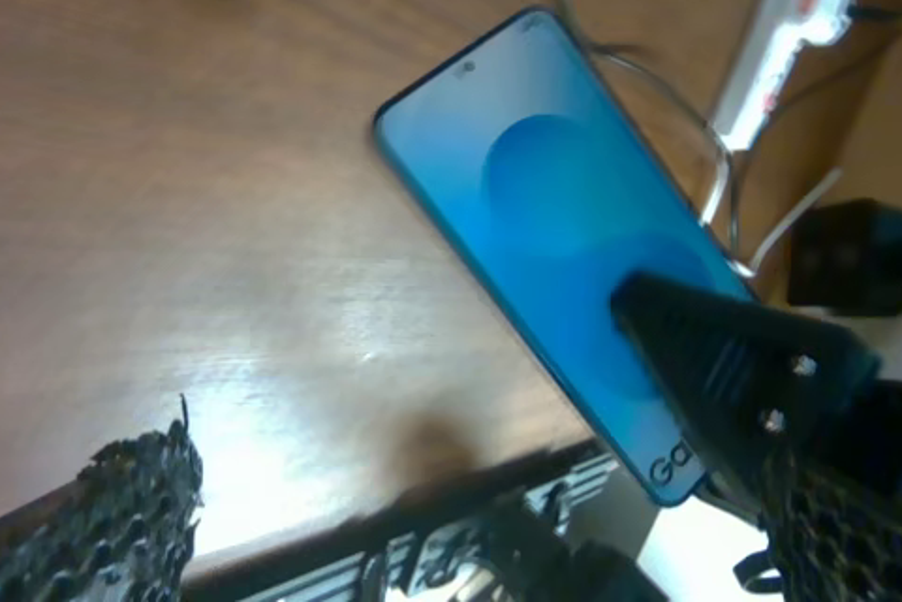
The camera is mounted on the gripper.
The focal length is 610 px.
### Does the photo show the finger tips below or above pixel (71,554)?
The finger tips appear above pixel (71,554) in the photo.

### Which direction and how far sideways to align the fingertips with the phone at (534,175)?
Looks like 14 millimeters right.

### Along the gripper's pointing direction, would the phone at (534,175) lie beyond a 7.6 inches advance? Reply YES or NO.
NO

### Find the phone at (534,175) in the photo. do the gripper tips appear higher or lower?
In the photo, the gripper tips appear lower than the phone at (534,175).

